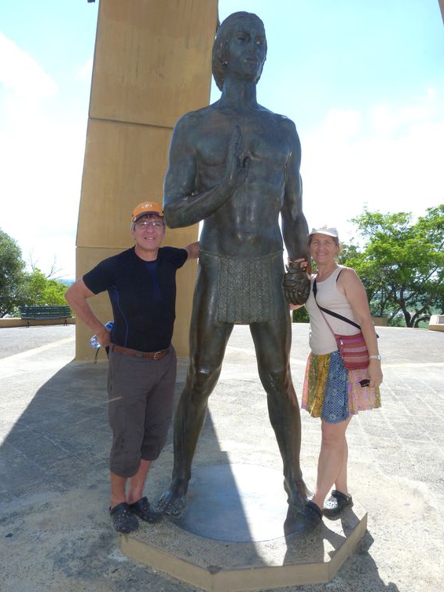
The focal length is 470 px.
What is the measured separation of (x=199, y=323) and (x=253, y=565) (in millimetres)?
1184

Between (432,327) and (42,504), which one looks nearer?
(42,504)

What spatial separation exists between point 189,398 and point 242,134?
1464 mm

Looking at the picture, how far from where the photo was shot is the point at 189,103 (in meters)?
8.07

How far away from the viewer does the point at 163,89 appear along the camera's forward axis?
311 inches

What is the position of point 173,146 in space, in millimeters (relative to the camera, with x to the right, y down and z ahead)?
(-263, -806, 2519)

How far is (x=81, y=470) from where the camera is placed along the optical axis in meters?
3.49

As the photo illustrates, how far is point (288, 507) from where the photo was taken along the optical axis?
8.57 feet

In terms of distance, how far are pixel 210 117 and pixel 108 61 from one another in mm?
6358

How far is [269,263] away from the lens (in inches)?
99.1

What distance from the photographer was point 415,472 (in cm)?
350

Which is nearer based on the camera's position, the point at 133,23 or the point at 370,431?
the point at 370,431

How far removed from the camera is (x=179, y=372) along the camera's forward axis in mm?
7248

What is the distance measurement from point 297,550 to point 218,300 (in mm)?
1281

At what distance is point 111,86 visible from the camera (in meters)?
7.81

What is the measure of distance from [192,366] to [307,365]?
0.67m

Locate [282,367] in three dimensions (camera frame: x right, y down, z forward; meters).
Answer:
(0.33, 0.39, 2.57)

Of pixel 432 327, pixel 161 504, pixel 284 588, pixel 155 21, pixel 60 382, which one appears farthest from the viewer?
pixel 432 327

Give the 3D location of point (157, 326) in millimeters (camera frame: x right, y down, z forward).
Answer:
(-345, 164, 2505)

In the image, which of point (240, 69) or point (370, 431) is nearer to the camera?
point (240, 69)

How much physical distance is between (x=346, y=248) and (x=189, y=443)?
2874 cm

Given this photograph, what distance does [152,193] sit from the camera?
808 centimetres

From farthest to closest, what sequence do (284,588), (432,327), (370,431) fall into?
(432,327)
(370,431)
(284,588)
